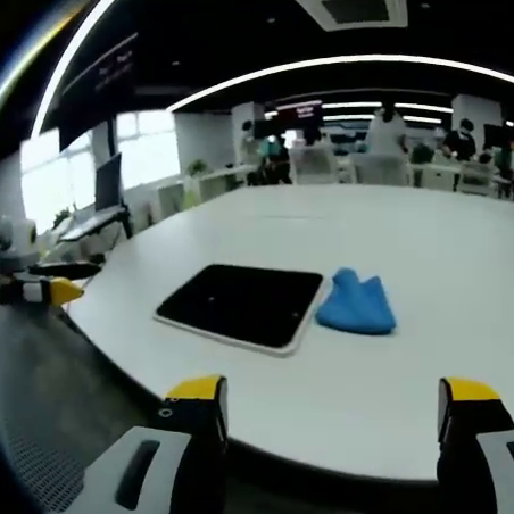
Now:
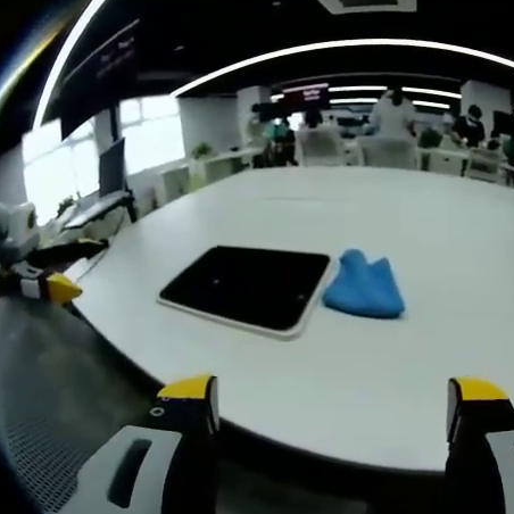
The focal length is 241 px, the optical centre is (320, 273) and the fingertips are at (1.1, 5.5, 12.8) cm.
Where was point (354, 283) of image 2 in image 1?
[347, 301]
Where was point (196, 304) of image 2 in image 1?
[192, 321]
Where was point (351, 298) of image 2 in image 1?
[344, 316]
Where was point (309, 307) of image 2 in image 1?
[303, 325]
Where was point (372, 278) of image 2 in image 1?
[365, 296]
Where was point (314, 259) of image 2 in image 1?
[307, 278]
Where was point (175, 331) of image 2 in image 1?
[172, 347]
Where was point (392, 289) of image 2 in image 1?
[384, 306]
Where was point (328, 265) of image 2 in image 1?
[321, 283]
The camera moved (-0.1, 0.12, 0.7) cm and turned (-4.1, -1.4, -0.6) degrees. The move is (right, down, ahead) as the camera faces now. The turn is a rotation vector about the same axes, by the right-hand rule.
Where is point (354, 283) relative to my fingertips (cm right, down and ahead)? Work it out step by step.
In image 1: (347, 301)
Lens distortion: small
Corrected for the turn = (347, 301) rotated by (4.1, 1.4, 0.6) degrees = (353, 284)
Disparity in x = 353 - 354 = -1 px, too small to triangulate
Depth ≈ 27.8 cm
Right of the camera = (x - centre x) · depth / focal length = (354 - 320) · 27.8 / 241 = 3.9 cm
Down from the camera = (y - centre y) · depth / focal length = (283 - 273) · 27.8 / 241 = 1.2 cm
Offset = (right, down, depth) - fingertips = (3.9, 1.2, 27.8) - (1.1, 5.5, 12.8) = (2.8, -4.3, 15.0) cm
Between the fingers? no
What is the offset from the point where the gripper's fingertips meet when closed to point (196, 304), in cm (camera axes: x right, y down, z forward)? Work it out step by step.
In image 1: (192, 321)
Lens distortion: too large to triangulate
Depth ≈ 27.8 cm
Right of the camera ≈ -15.9 cm
Down from the camera ≈ 3.9 cm
Offset = (right, down, depth) - fingertips = (-15.9, 3.9, 27.8) - (1.1, 5.5, 12.8) = (-17.0, -1.6, 15.0) cm
Between the fingers? no
